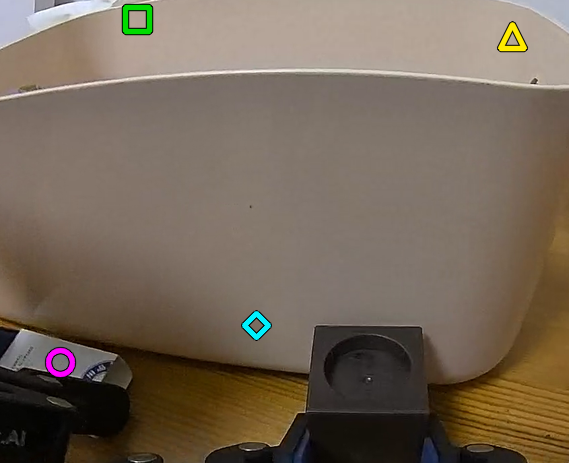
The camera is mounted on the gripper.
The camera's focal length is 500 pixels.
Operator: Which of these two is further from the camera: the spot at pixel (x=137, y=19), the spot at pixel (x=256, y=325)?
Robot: spot at pixel (x=137, y=19)
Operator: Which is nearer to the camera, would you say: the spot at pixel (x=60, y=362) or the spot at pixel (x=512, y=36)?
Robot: spot at pixel (x=60, y=362)
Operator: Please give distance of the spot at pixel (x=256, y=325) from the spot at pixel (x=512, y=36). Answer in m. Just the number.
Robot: 0.202
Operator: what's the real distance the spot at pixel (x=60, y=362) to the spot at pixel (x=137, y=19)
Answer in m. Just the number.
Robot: 0.236
